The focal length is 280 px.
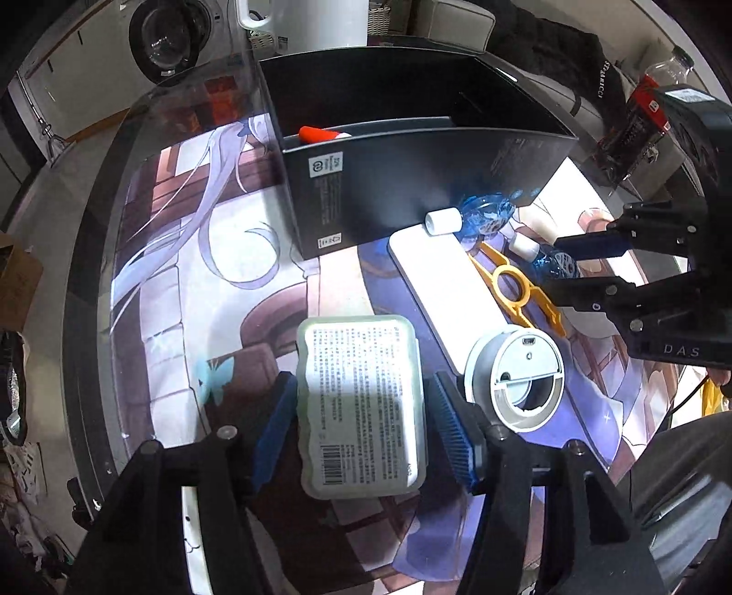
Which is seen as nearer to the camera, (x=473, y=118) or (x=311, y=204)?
(x=311, y=204)

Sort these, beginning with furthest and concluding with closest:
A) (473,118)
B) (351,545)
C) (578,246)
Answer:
(473,118) → (578,246) → (351,545)

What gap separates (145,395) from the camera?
113mm

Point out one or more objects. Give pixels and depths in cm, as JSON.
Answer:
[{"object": "flat white slab", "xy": [451, 293], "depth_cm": 14.1}, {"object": "pale green labelled case", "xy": [359, 404], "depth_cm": 10.5}]

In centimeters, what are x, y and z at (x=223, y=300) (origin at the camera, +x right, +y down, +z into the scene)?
(-7.5, -0.2, 13.7)

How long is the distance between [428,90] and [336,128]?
8.5 cm

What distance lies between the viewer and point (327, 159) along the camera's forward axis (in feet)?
0.30

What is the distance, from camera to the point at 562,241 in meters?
0.15

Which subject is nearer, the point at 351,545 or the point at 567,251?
the point at 351,545

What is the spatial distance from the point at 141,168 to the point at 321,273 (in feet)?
0.70

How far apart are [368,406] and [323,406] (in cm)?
1.8

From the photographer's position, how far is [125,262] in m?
0.14

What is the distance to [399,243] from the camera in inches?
5.87

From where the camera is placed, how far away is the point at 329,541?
0.318 feet

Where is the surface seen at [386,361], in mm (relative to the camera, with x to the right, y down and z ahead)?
(9, 23, 112)

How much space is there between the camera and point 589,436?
0.12 m

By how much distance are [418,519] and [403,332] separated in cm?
9.3

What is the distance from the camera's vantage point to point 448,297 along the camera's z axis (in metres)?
0.14
